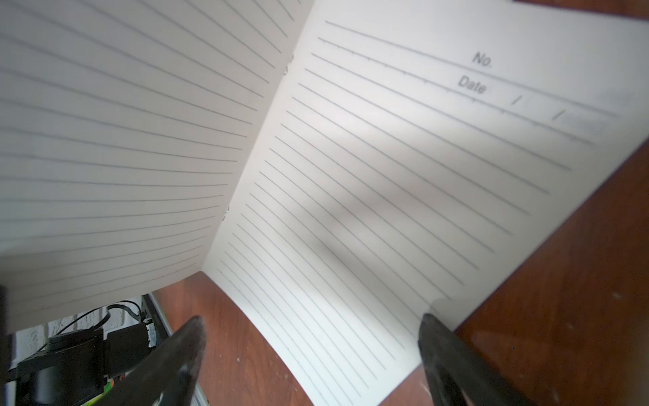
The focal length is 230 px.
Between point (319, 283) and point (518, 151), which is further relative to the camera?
point (319, 283)

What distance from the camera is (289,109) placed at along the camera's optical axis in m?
0.132

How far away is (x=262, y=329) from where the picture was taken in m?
0.172

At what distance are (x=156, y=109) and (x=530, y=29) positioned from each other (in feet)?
0.461

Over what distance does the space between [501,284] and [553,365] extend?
0.025m

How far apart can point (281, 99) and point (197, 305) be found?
9.98 inches

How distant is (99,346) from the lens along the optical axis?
0.337 m

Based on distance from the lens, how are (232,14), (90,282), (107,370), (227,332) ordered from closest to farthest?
(232,14), (90,282), (227,332), (107,370)

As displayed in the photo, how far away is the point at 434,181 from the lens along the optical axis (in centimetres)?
9.2

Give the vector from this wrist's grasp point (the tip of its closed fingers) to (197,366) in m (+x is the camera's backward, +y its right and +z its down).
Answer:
(0.004, -0.048, 0.011)

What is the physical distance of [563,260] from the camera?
0.231 ft

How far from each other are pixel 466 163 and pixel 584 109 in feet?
0.103

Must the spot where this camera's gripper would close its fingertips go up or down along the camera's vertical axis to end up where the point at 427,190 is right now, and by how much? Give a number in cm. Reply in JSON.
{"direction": "up", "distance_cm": 5.5}

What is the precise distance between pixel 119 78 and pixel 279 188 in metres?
0.083

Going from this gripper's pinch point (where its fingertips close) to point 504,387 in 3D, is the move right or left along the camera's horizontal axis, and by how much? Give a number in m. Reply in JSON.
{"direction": "right", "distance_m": 0.050}

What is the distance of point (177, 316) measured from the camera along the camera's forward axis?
1.070ft

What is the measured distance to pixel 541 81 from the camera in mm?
71

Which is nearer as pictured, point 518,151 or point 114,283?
point 518,151

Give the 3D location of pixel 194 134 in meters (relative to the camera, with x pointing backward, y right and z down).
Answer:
(-0.115, -0.061, -0.031)

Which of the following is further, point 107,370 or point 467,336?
point 107,370

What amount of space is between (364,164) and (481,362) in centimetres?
7.8

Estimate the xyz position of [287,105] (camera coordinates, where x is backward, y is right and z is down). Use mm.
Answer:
(-132, -16, -51)

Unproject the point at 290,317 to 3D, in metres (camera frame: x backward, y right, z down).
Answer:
(-0.149, -0.016, 0.072)

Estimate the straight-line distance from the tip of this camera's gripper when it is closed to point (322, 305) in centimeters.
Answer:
3.9

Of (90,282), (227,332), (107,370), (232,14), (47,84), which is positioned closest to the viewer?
(47,84)

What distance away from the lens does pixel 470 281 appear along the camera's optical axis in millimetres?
87

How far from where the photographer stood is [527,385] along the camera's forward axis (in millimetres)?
76
